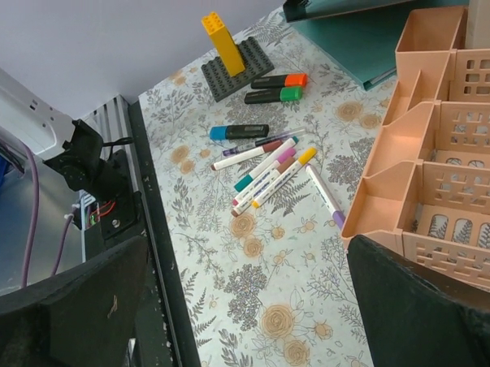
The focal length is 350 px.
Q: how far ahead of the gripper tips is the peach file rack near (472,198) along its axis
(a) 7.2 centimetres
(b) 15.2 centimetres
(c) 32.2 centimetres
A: b
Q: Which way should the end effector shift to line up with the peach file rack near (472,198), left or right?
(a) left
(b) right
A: b
